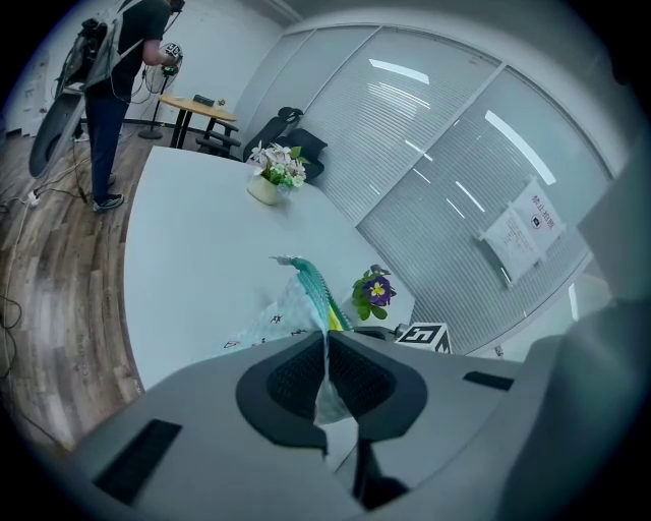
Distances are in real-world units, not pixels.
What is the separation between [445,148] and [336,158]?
0.70 m

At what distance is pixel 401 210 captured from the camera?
2.678ft

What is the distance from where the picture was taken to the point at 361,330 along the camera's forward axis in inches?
11.55

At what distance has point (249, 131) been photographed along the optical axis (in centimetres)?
160.5

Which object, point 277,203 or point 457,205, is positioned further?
point 457,205

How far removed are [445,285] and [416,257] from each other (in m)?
0.23

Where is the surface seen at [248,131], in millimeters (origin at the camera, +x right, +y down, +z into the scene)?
(-1024, -1720, 1616)

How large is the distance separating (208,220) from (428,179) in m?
1.01

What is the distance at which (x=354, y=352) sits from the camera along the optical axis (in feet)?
0.26

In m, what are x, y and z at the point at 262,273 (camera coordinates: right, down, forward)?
(-0.135, 0.033, 0.325)

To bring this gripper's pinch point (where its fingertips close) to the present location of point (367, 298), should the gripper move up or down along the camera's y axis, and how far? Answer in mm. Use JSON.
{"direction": "down", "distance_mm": 31}

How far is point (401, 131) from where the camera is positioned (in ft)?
2.38

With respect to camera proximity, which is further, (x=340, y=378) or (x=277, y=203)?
(x=277, y=203)

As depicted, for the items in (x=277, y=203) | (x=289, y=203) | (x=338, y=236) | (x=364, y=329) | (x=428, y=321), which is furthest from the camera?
(x=428, y=321)

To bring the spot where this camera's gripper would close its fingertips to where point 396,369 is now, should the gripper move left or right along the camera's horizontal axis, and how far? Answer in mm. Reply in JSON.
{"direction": "right", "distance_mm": 24}

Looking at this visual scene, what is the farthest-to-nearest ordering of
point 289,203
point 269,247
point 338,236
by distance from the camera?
point 338,236, point 289,203, point 269,247

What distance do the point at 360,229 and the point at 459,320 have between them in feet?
2.67

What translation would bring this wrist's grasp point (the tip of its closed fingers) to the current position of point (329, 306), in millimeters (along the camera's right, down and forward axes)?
(-4, -13, 13)

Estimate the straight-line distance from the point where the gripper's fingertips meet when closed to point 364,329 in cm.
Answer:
21.9

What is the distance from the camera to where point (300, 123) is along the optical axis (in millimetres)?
1132

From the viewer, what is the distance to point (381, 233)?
2.938ft

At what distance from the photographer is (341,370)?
0.09 metres

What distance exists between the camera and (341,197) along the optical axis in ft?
3.29

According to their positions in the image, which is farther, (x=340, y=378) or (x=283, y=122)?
(x=283, y=122)

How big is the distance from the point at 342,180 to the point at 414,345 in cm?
104.2

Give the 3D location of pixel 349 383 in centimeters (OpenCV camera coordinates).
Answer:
(1.6, 7.8, 8.0)

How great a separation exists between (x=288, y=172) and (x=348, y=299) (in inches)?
16.17
